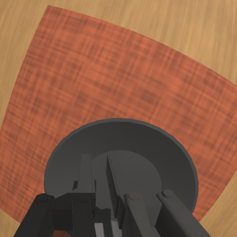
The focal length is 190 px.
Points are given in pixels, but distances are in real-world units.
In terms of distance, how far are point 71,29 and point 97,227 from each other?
0.714 ft

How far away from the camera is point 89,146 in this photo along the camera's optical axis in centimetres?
17.4

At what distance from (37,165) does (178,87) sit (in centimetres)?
17.4

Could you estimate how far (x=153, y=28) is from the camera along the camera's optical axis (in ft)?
0.540

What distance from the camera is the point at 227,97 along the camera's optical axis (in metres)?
0.164

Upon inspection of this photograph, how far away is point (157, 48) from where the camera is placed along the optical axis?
6.57 inches

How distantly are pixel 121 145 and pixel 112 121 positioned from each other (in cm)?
3.0

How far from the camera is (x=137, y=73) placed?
0.172 meters

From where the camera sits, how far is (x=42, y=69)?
181 millimetres

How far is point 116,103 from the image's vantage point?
177 mm

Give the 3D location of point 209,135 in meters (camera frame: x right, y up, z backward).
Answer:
(0.091, -0.016, -0.171)

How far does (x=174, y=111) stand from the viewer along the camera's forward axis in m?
0.172

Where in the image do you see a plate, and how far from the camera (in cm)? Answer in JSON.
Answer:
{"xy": [139, 160], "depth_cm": 17.7}

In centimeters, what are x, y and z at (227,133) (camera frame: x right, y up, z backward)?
(11.2, -1.5, -16.8)
